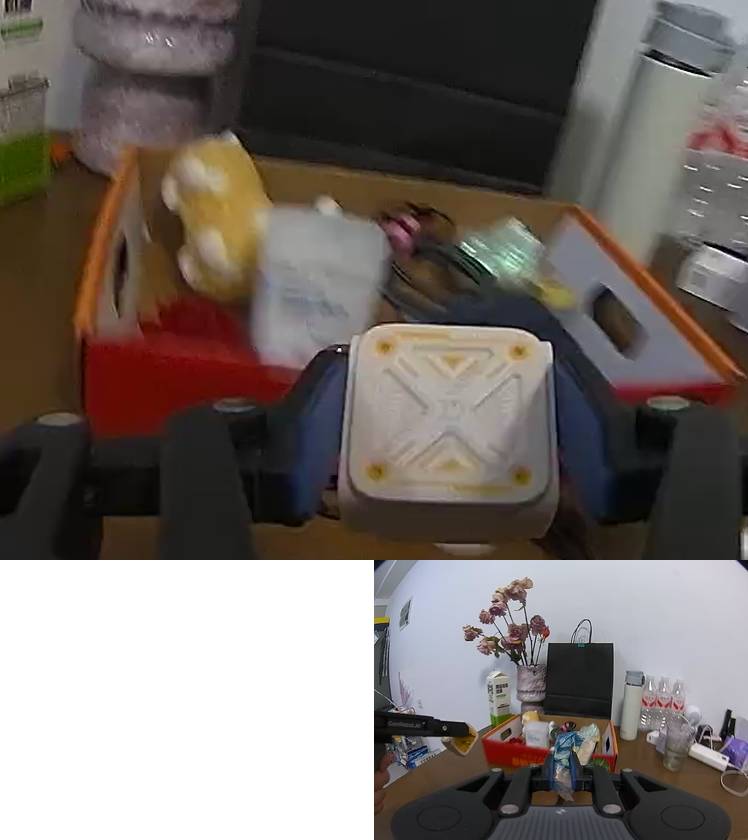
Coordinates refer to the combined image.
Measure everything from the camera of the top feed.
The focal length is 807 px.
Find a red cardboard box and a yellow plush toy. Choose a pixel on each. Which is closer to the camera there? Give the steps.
Red cardboard box: pixel (163, 377), depth ≈ 30.5 cm
Yellow plush toy: pixel (216, 222), depth ≈ 45.2 cm
Depths: 30.5 < 45.2
Closer to the camera: red cardboard box
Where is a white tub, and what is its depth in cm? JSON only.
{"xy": [319, 291], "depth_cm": 40.7}
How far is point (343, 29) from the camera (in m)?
0.58
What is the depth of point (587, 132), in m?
0.76
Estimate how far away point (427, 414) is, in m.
0.14
